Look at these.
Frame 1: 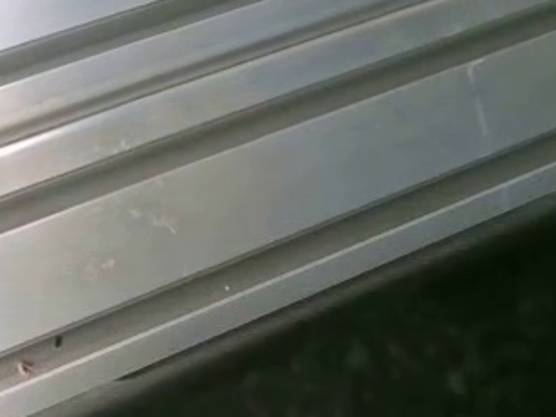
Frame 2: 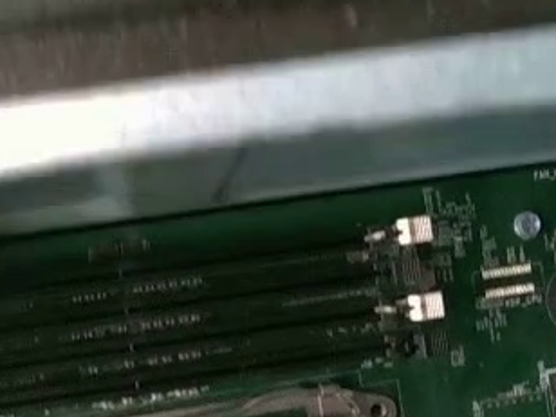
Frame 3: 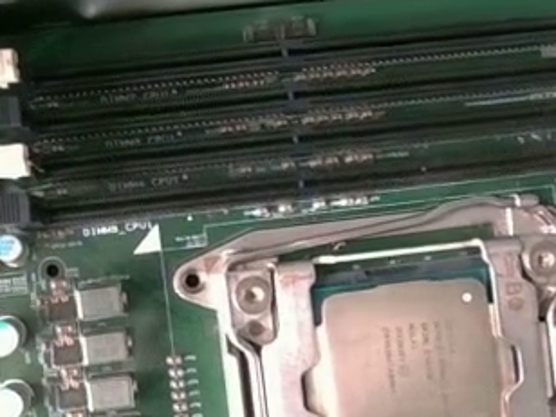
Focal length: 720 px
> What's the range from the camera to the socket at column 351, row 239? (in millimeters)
170 mm.
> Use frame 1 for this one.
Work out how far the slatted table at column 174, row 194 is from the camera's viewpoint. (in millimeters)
198 mm.
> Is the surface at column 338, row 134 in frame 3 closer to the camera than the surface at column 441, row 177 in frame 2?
Yes.
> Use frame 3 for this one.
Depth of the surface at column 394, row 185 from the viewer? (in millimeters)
173 mm.
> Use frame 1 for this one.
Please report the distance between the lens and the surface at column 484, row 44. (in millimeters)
233 mm.
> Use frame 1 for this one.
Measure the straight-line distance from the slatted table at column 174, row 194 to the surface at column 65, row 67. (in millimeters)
47 mm.
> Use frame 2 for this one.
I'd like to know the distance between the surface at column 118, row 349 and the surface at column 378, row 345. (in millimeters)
73 mm.
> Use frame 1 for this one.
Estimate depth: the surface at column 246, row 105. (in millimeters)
210 mm.
